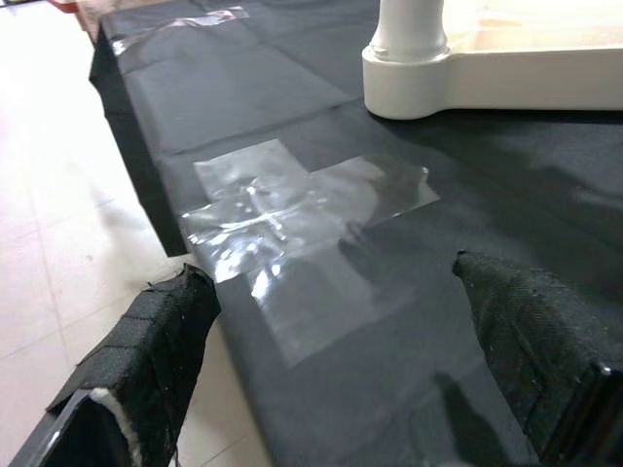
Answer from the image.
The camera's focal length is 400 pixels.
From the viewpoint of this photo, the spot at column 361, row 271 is 180 millimeters away.
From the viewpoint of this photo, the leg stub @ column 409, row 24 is 239 millimeters away.
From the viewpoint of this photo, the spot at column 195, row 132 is 295 millimeters away.
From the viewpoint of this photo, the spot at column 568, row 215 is 194 millimeters away.
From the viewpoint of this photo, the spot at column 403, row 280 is 174 millimeters away.
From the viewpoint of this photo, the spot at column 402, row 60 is 249 millimeters away.
